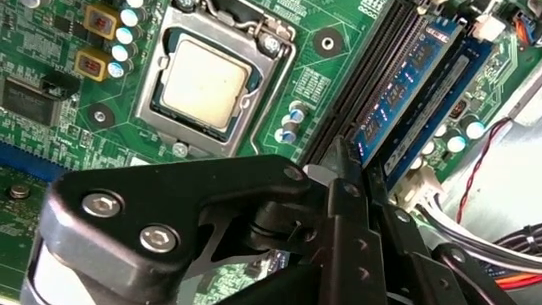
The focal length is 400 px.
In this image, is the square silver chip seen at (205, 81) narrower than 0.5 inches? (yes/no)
No
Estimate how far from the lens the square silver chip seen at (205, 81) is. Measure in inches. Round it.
Depth: 6 inches.
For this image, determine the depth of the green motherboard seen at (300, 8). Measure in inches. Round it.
The green motherboard seen at (300, 8) sits about 6 inches away.
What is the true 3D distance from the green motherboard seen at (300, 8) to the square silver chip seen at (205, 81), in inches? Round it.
approx 2 inches
